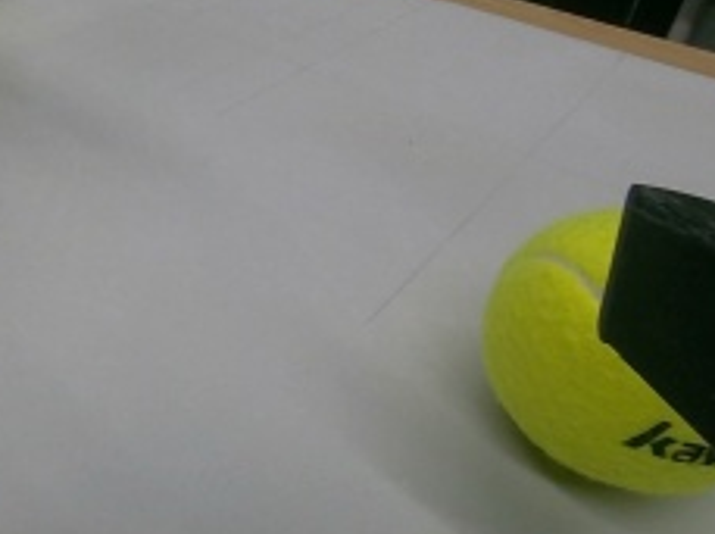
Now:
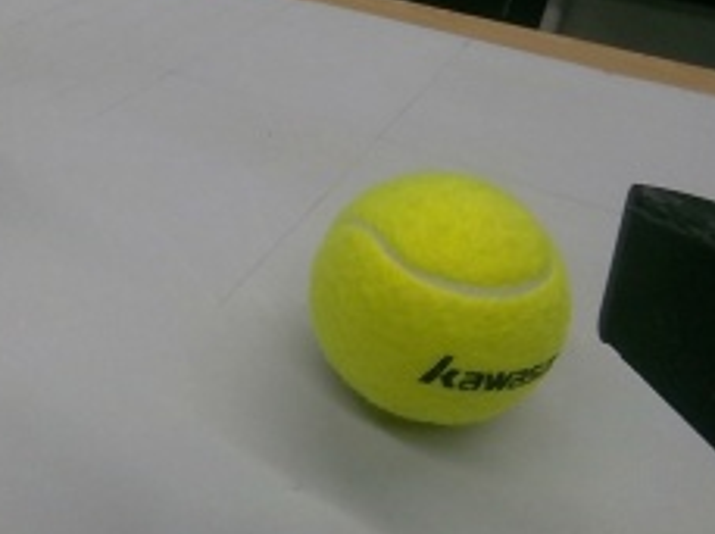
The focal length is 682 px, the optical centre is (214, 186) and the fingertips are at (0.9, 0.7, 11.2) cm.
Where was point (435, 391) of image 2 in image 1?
[641, 458]
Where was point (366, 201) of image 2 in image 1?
[562, 234]
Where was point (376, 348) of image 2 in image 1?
[574, 401]
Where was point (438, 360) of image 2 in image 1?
[652, 425]
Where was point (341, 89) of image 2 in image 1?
[486, 98]
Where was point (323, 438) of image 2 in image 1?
[483, 484]
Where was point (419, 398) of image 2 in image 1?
[618, 462]
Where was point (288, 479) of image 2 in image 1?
[447, 527]
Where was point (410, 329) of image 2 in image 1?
[621, 387]
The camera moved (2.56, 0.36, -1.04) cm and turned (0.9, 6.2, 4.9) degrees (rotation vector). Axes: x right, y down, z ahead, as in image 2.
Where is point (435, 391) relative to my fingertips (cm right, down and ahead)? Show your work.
In image 1: (641, 458)
Lens distortion: small
Corrected for the turn = (641, 458) rotated by (-0.9, -6.2, -4.9) degrees = (567, 421)
Disparity in x = 567 - 435 = 132 px
Pixels from centre = 567 - 214 = 353 px
Depth = (focal length * move right - pixels from centre * move ahead) / disparity = (682 * 2.56 - 353 * (-1.04)) / 132 = (1745.92 - (-367.12)) / 132 = 2113.04 / 132 = 16.0 cm
Right of the camera = (x - centre x) * depth / focal length = (435 - 214) * 16.0 / 682 = 5.2 cm
Down from the camera = (y - centre y) * depth / focal length = (391 - 186) * 16.0 / 682 = 4.8 cm
From the fingertips = (right, down, depth) - fingertips = (5.2, 4.8, 16.0) - (0.9, 0.7, 11.2) = (4.3, 4.1, 4.8) cm
Would the fingertips close on that exact spot? no
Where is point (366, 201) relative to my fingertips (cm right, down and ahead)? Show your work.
In image 1: (562, 234)
Lens distortion: small
Corrected for the turn = (562, 234) rotated by (-0.9, -6.2, -4.9) degrees = (477, 217)
Disparity in x = 477 - 366 = 111 px
Pixels from centre = 477 - 214 = 263 px
Depth = (focal length * move right - pixels from centre * move ahead) / disparity = (682 * 2.56 - 263 * (-1.04)) / 111 = (1745.92 - (-273.52)) / 111 = 2019.44 / 111 = 18.2 cm
Right of the camera = (x - centre x) * depth / focal length = (366 - 214) * 18.2 / 682 = 4.1 cm
Down from the camera = (y - centre y) * depth / focal length = (201 - 186) * 18.2 / 682 = 0.4 cm
From the fingertips = (right, down, depth) - fingertips = (4.1, 0.4, 18.2) - (0.9, 0.7, 11.2) = (3.2, -0.3, 7.0) cm
Would the fingertips close on that exact spot? no
